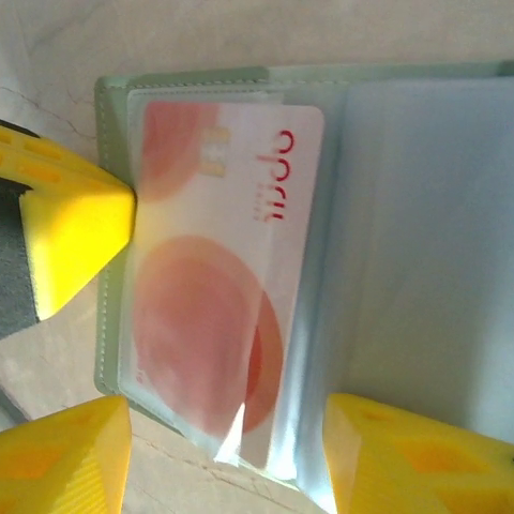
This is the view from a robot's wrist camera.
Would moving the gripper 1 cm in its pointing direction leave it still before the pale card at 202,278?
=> Yes.
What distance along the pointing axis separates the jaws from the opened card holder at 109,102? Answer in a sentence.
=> Along the gripper's pointing direction, the opened card holder at 109,102 lies ahead of the fingertips by 3 in.
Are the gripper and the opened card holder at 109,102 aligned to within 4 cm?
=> No.
